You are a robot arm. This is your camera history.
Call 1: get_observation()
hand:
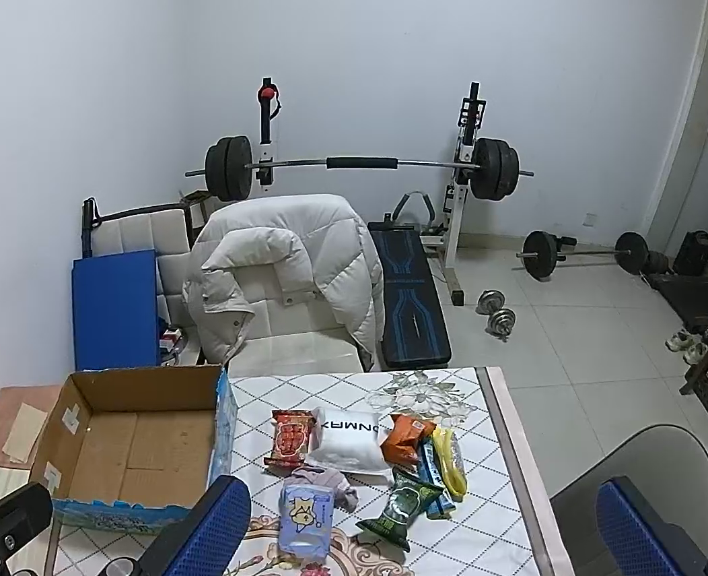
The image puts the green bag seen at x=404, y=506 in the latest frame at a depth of 53.6cm.
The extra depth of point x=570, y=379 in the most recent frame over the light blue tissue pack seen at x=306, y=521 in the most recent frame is 121.9cm.
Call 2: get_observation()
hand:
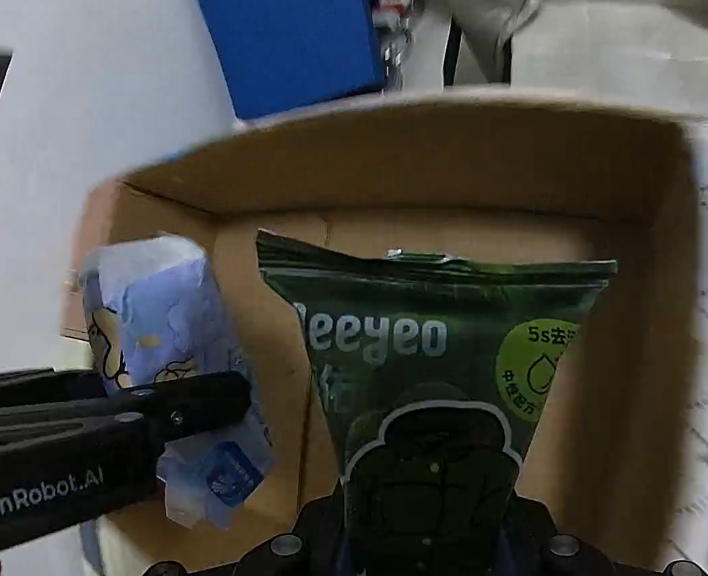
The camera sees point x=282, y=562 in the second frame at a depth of 6.6cm.
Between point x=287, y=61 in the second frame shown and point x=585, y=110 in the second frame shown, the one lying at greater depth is point x=287, y=61 in the second frame shown.
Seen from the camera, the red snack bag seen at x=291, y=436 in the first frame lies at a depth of 65.4cm.
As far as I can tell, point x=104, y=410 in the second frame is 10.5cm from the camera.
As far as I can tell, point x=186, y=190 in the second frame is 29.1cm from the camera.
